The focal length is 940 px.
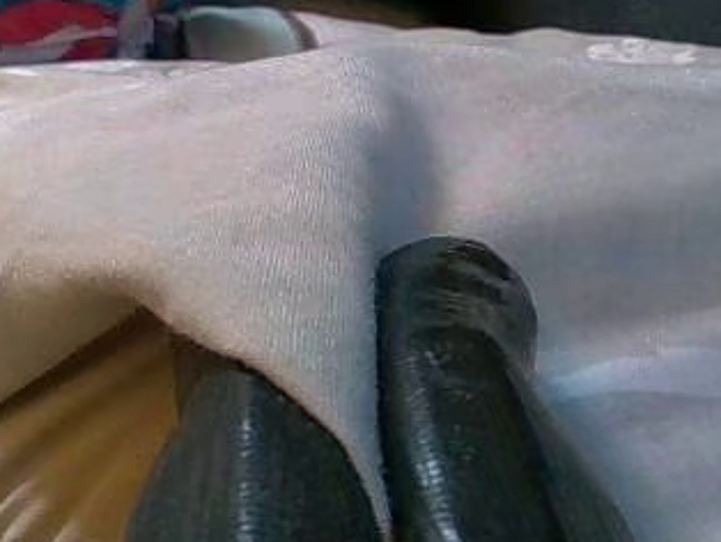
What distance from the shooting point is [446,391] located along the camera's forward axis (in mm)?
66

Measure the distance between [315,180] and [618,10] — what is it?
688 mm

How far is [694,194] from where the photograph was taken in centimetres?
13.3

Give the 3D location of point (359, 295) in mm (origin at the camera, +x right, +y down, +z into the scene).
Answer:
(0, 2, 78)

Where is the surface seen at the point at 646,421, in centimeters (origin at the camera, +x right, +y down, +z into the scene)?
(3.1, 1.6, 10.5)

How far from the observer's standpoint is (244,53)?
25.71 inches

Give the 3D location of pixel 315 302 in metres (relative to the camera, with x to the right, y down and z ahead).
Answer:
(-0.004, 0.002, 0.074)

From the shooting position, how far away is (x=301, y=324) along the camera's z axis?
7.2cm

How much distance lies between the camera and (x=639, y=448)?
101 mm

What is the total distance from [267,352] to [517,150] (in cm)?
7.3

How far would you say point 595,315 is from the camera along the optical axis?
0.392 feet

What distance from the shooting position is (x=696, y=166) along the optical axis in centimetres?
13.8

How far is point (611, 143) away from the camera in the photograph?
13.9 centimetres

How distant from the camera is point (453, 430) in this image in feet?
0.207
